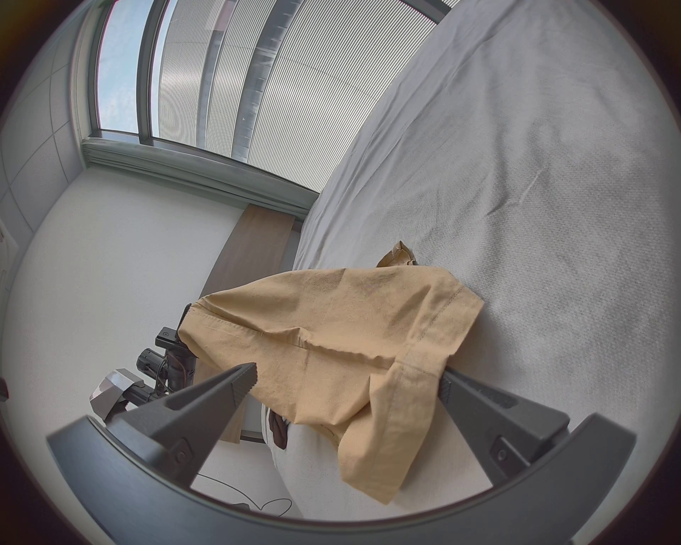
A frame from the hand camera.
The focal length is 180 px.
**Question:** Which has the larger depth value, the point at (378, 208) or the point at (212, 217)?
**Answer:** The point at (212, 217).

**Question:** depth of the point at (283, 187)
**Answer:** 47.2 in.

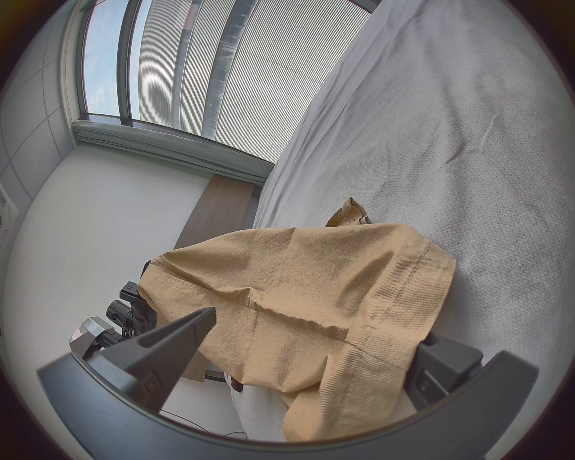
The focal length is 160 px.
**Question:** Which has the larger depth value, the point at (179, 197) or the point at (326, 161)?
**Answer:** The point at (179, 197).

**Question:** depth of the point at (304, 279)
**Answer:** 6.4 in.

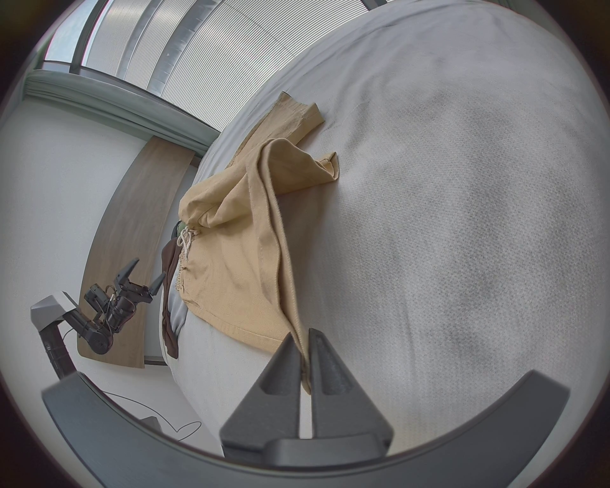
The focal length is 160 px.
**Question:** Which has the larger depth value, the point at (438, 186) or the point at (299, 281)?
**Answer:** The point at (299, 281).

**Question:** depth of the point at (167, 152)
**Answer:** 36.1 in.

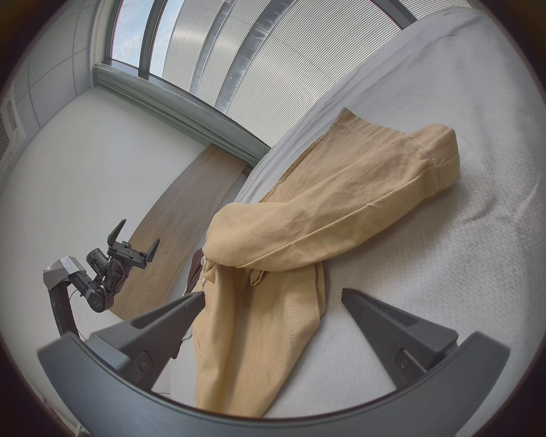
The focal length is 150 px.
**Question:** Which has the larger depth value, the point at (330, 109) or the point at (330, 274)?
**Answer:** The point at (330, 109).

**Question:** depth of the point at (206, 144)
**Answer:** 48.8 in.

